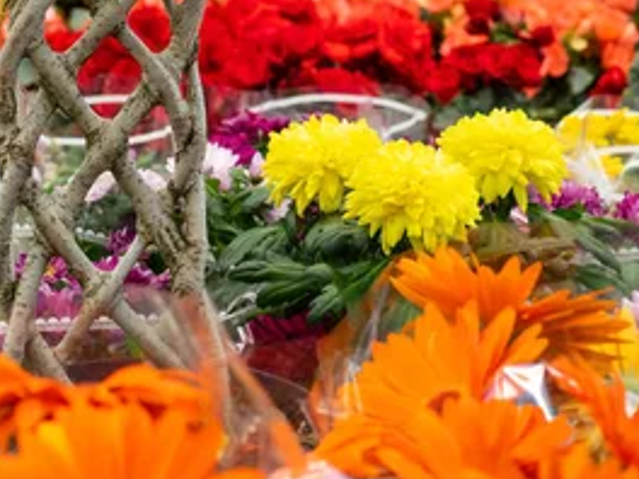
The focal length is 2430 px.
How far does the camera sit from the yellow chrysanthemum flower @ <412, 197>? A rough figure will do.
Roughly 1.3 meters from the viewpoint.
Planning a pinch grasp: is the yellow chrysanthemum flower @ <412, 197> narrower than the 0.054 meters finger gap? (Y/N)
N
